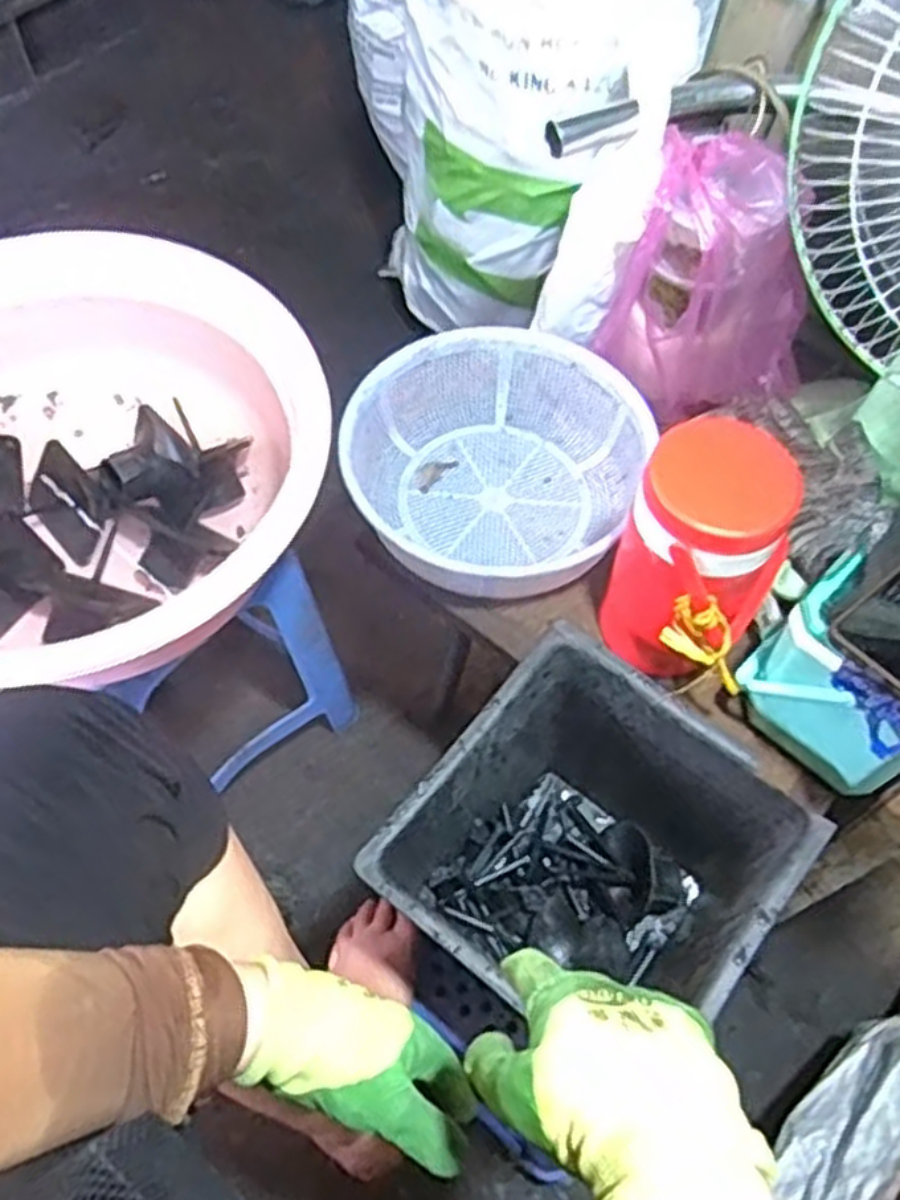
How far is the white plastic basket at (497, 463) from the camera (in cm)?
86.3
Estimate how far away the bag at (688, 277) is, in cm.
86.0
